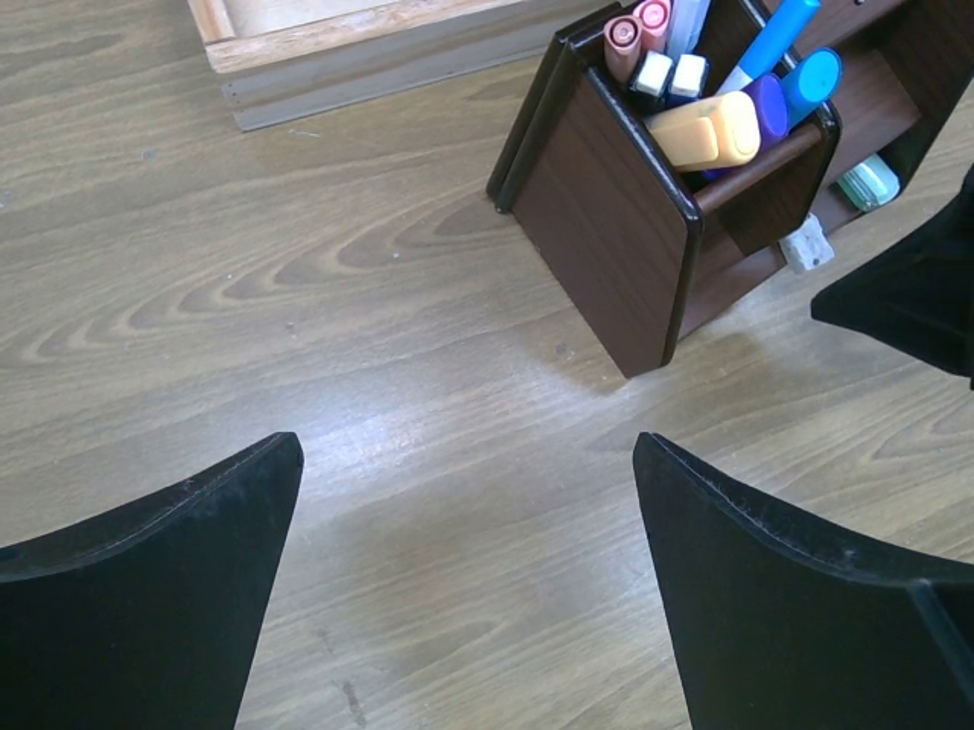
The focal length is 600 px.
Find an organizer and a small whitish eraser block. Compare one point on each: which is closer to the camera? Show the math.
Organizer: pixel (650, 254), depth ≈ 24.8 cm
Small whitish eraser block: pixel (807, 250), depth ≈ 30.9 cm
Comparison: 24.8 < 30.9
Answer: organizer
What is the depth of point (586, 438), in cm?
33.4
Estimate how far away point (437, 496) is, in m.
0.317
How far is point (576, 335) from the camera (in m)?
0.344
